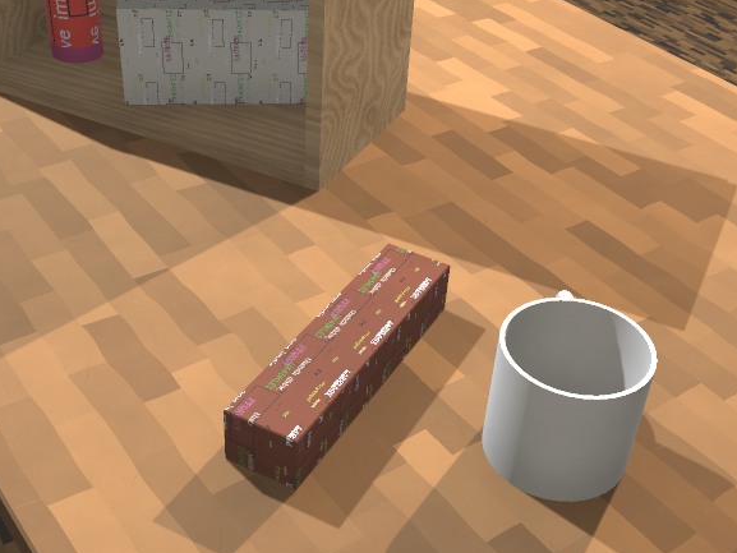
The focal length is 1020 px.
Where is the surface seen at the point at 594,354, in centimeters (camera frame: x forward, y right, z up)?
(62.5, 14.0, -4.8)

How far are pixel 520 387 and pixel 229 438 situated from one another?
0.169 meters

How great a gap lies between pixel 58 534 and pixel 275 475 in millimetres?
119

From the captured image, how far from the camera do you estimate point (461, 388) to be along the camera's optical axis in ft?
2.168

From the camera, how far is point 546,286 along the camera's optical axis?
2.484 ft

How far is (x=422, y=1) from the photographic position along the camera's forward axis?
120.0 centimetres

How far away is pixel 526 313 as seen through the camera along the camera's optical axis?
60.5 cm

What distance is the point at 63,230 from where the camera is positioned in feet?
2.559

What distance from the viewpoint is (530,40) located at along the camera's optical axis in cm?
113.0

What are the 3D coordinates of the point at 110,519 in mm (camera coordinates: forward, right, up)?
(561, -140, -132)

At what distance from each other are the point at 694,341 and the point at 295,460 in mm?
312

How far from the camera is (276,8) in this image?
89.0 cm

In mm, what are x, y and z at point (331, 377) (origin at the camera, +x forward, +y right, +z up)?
(604, -22, -60)

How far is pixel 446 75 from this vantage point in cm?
104.1

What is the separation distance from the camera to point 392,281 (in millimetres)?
685
